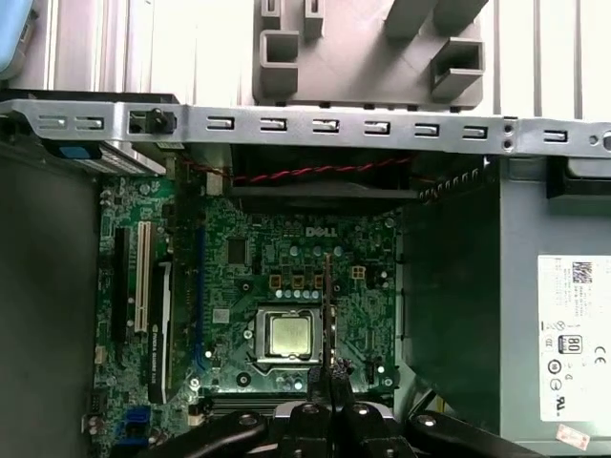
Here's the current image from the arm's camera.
The 3D distance between the processor socket near (289, 336) and point (227, 231) comes to 9.9 centimetres.
The 3D distance between point (381, 73) and point (284, 214) comes to 15.7 centimetres.
The 3D distance between point (465, 137) and point (516, 135) comes to 2.3 centimetres.
The 3D distance between point (266, 316) and point (47, 51) comes to 29.6 centimetres.
The range from the camera to point (465, 137) is 16.5 centimetres.
Seen from the camera, the processor socket near (289, 336) lies at a depth of 30.5 centimetres.
Seen from the camera, point (47, 51) lies at a depth of 32.4 centimetres.
